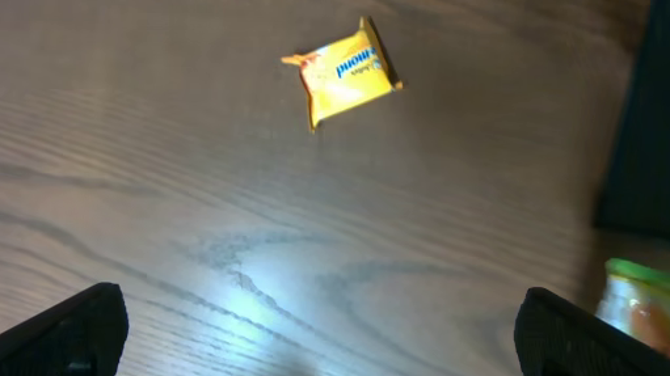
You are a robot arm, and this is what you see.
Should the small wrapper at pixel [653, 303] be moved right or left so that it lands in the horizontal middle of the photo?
Left
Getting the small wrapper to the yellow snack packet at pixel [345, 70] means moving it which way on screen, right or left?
Left
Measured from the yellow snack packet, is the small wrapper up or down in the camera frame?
Down
